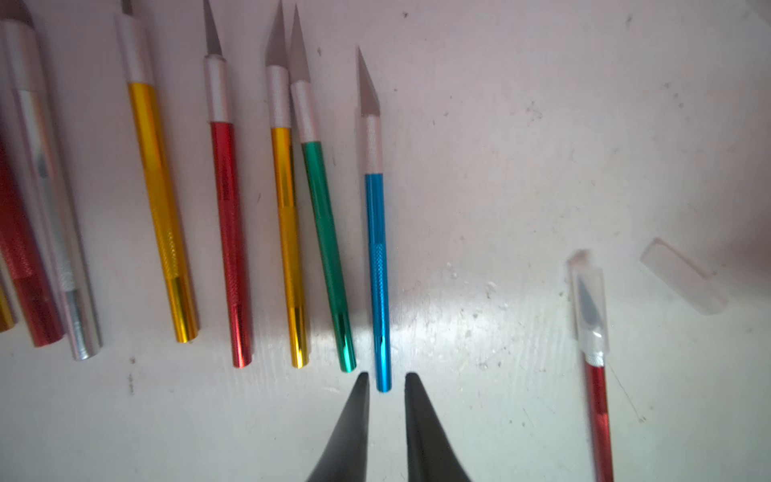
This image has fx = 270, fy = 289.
(1) With the camera at the origin and axes x right, y down, z forward, what are the coordinates of the metallic red handle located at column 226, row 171 in cm?
Solution: (-6.1, -2.3, 10.2)
